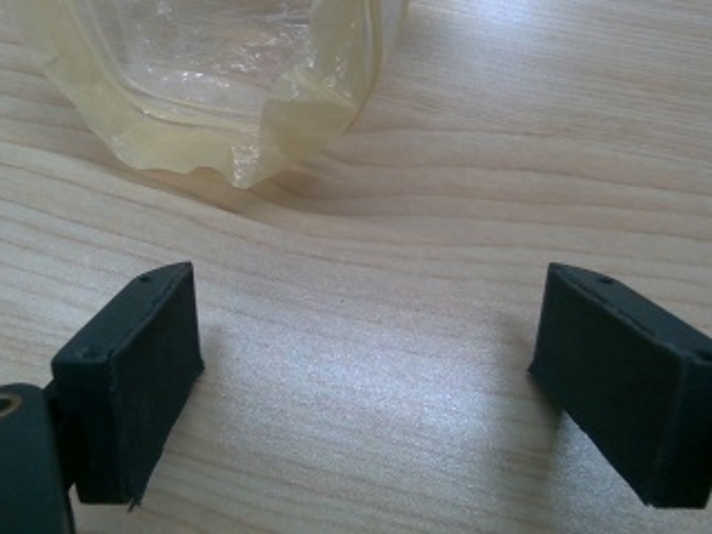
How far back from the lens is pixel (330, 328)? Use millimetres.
Approx. 109 millimetres
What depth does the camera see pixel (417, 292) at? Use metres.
Approx. 0.115 metres
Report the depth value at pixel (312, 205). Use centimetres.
Approx. 12.5 centimetres
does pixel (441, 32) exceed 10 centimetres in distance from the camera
Yes
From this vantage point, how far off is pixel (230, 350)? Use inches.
Approx. 4.1 inches
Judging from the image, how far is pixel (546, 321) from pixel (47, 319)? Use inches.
Approx. 4.2 inches
